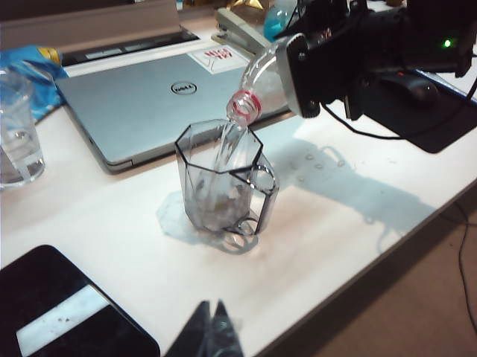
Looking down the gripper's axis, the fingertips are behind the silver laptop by 40.4 centimetres.
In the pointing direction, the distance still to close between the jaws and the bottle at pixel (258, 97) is 25.9 centimetres.
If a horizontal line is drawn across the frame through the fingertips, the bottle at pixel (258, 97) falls above it.
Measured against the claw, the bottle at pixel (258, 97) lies right.
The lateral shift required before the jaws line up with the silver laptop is 15.4 centimetres to the left.
